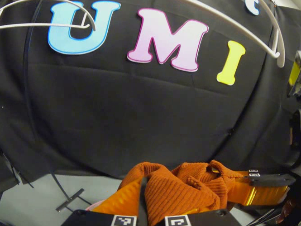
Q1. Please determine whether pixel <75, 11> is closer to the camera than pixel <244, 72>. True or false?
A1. true

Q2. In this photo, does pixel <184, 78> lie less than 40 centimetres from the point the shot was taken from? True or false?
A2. false

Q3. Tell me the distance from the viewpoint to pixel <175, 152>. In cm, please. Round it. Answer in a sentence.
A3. The camera is 86 centimetres from pixel <175, 152>.

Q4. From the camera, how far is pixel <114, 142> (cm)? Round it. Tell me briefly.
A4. 76 centimetres, roughly.

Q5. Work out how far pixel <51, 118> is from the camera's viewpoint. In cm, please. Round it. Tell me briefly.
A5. Estimated at 61 centimetres.

